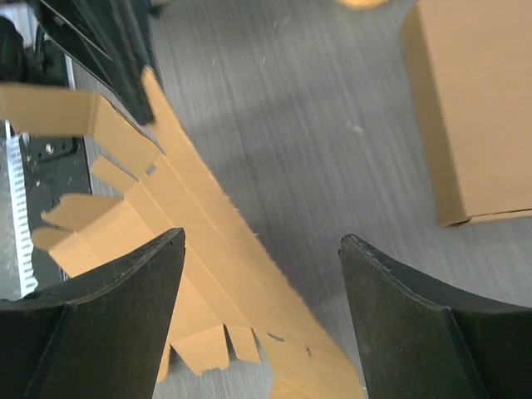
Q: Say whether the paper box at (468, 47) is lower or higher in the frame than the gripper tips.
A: The paper box at (468, 47) is higher in the frame.
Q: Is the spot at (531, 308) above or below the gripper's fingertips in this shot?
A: The spot at (531, 308) appears below the gripper's fingertips in the shot.
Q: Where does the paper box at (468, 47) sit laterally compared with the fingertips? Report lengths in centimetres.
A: Just about 21.4 cm right.
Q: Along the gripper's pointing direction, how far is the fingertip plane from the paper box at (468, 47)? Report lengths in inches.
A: The paper box at (468, 47): 10.2 in.
